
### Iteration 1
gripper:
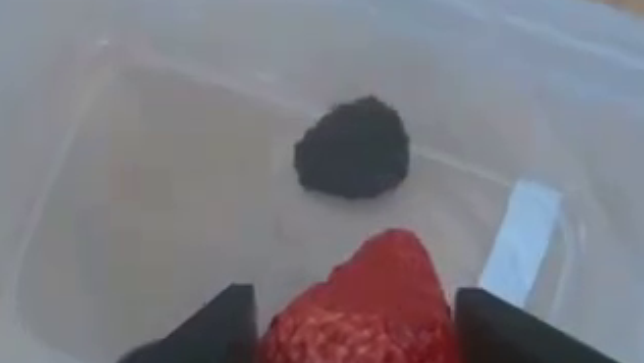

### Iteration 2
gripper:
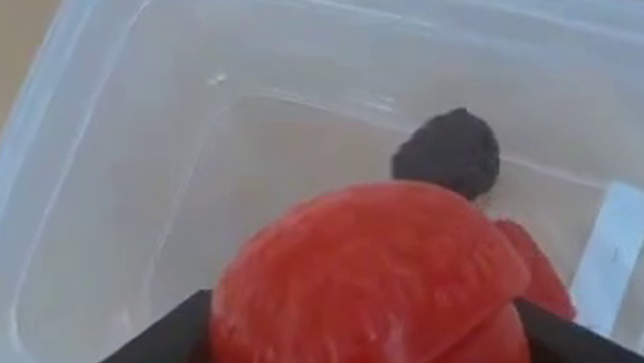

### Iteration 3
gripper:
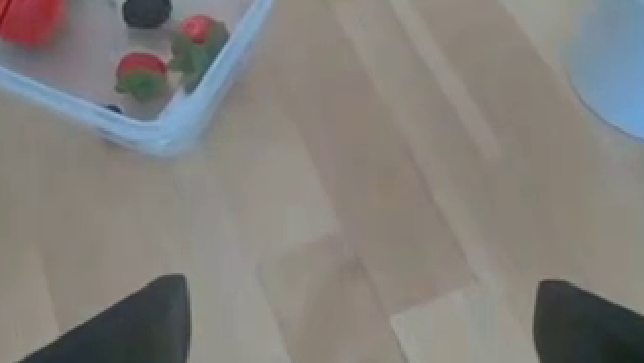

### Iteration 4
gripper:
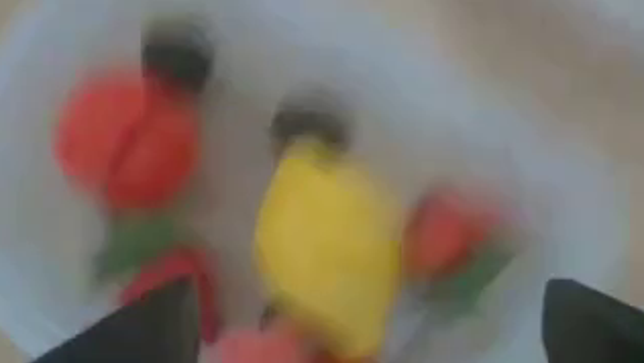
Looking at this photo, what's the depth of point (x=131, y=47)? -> 8.7 in
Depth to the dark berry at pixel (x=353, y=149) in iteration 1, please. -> 5.9 in
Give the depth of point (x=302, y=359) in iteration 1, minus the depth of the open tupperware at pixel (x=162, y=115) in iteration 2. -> -3.8 in
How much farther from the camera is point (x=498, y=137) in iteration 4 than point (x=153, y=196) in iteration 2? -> 1.3 in
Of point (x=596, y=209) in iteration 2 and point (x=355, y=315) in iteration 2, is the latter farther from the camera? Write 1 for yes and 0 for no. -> 0
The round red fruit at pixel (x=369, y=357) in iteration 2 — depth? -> 3.0 in
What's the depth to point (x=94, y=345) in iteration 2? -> 7.0 in
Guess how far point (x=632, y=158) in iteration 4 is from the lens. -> 8.6 in
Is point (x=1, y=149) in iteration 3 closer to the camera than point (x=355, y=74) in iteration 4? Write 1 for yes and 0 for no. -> 0
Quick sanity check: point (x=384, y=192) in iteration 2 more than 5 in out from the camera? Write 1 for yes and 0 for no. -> 0
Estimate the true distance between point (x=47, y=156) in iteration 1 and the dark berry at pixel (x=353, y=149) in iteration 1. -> 3.1 in
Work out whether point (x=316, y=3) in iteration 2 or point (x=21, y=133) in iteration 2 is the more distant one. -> point (x=316, y=3) in iteration 2
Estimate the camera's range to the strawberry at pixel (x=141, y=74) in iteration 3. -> 13.5 in
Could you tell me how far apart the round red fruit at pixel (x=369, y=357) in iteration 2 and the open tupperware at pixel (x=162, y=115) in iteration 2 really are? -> 4.9 in
